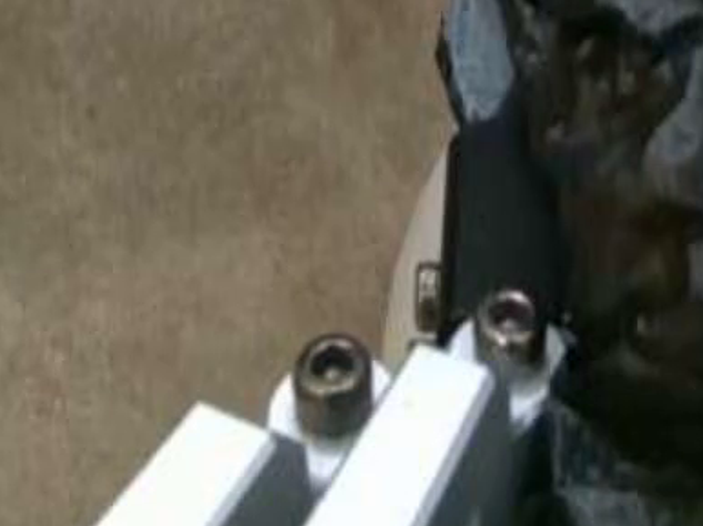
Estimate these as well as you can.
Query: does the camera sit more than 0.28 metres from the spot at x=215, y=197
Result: yes
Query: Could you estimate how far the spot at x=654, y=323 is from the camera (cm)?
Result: About 8.4 centimetres.
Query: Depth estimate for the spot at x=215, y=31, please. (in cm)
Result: About 48.7 centimetres from the camera.
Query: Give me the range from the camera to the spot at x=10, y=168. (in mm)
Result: 460 millimetres from the camera.
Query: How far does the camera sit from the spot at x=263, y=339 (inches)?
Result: 17.6 inches.
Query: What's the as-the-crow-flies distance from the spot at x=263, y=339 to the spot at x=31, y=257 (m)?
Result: Close to 0.111 metres.
